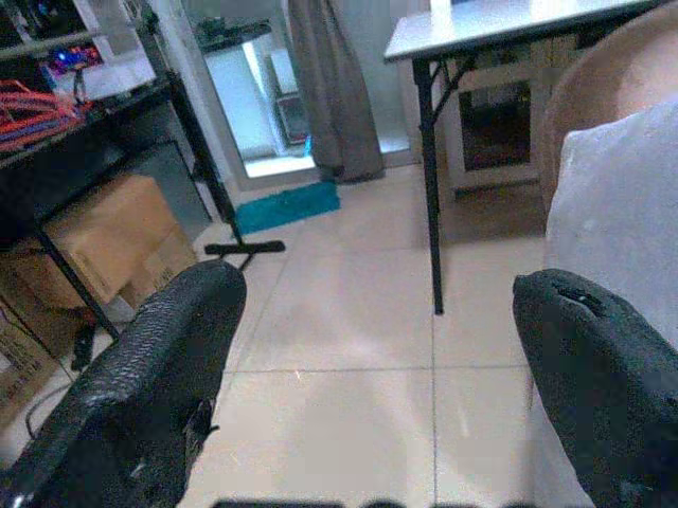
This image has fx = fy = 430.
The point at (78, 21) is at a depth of 136.1 cm.
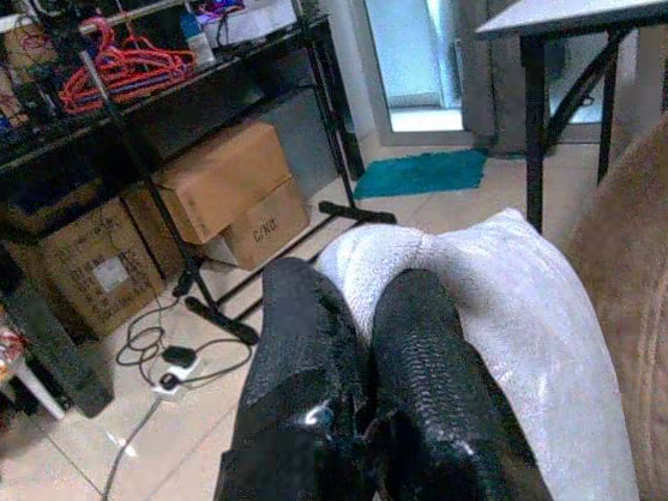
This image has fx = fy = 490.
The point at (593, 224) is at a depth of 43.0 cm.
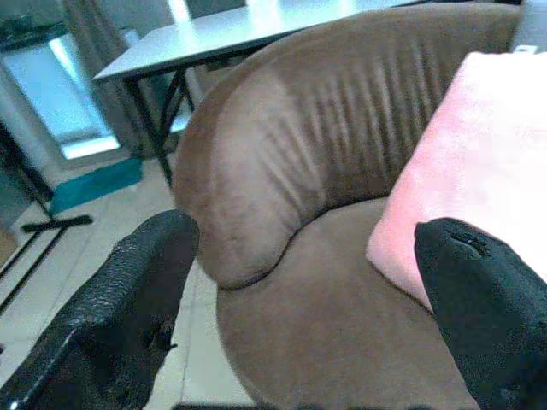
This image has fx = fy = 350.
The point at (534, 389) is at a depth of 6.5 cm.
